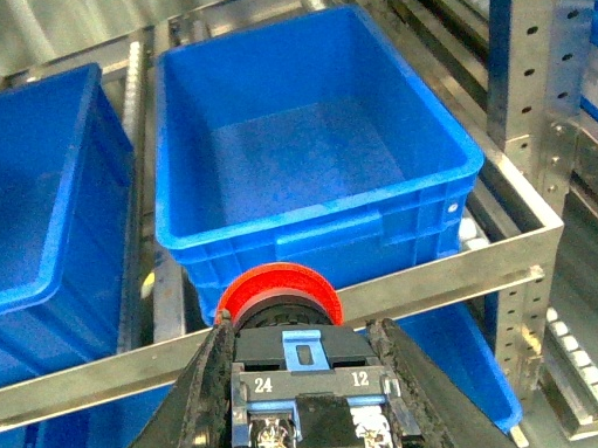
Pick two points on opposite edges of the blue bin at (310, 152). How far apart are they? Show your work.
Real size ~ 33.5 cm
Edge pixels: (156, 195), (450, 116)
Size in the image = sqrt((450 - 156)**2 + (195 - 116)**2) = 304 px
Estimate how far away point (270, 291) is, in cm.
10.9
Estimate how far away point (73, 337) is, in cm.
50.5
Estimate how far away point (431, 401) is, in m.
0.070
